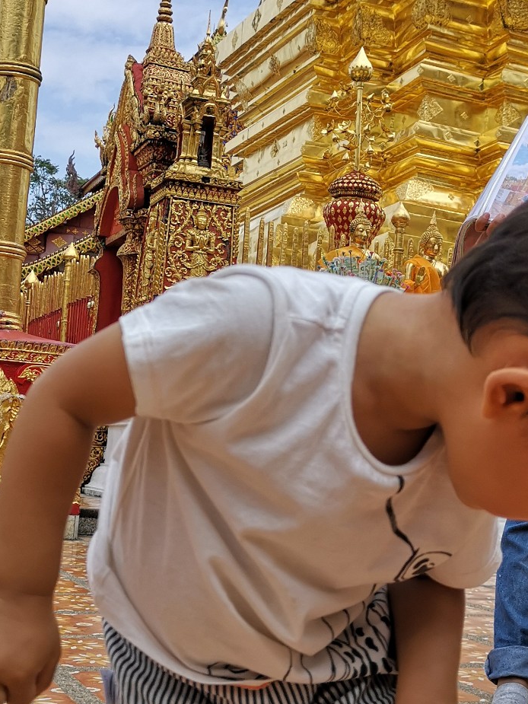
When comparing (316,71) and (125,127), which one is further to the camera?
(316,71)

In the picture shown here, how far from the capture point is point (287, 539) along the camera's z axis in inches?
38.1

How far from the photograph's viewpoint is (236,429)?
95 cm

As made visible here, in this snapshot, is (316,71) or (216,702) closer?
(216,702)

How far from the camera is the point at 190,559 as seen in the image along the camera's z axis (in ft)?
3.26

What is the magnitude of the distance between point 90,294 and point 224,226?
212 cm

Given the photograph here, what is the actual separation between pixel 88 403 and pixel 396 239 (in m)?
8.17

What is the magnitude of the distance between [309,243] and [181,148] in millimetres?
3522

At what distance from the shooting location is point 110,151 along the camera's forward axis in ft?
32.5

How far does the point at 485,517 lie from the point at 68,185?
2973 cm

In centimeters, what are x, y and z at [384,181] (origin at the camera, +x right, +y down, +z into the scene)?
(116, -164, 1134)

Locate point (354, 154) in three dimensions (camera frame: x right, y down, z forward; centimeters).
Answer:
(71, -154, 922)

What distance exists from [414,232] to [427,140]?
1.19m

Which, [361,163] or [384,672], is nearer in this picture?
[384,672]

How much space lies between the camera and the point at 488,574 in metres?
1.04

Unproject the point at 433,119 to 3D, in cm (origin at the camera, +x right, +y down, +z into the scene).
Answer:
(163, -223, 1129)

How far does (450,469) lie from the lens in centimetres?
94

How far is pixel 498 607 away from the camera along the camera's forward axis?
243cm

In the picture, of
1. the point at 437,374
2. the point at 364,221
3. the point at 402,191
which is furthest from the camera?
the point at 402,191

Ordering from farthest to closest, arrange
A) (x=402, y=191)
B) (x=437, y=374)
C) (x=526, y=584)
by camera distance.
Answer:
(x=402, y=191), (x=526, y=584), (x=437, y=374)

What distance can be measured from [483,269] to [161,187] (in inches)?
273

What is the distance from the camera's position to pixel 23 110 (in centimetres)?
663

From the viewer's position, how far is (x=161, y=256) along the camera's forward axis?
7.50 metres
